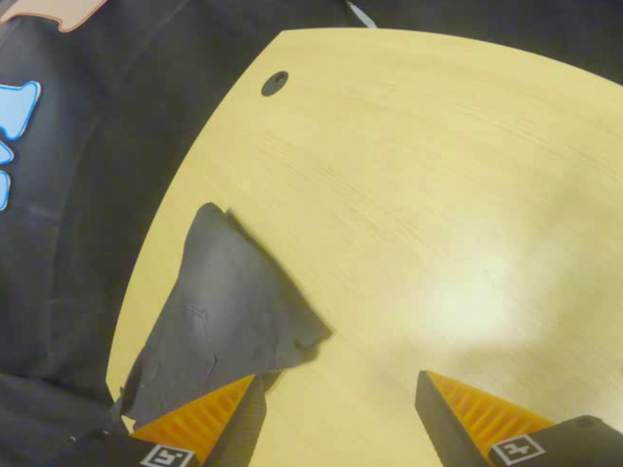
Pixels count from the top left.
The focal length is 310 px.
Relative to the camera, the jeans at pixel x=220, y=311 sits at a depth of 0.286 m.
Measured from the camera, the spot at x=222, y=218 is 0.328 m away.
Along the camera's viewing axis, the spot at x=100, y=103 is 0.451 m out.
The spot at x=299, y=195 sits 0.310 m from the camera.
Looking at the spot at x=239, y=59 and the spot at x=429, y=253, what sits nearer the lens is the spot at x=429, y=253.
Seen from the camera, the spot at x=221, y=334 lies at a depth of 0.279 m.
In this image, the depth of the spot at x=472, y=417 is roughly 0.082 m.
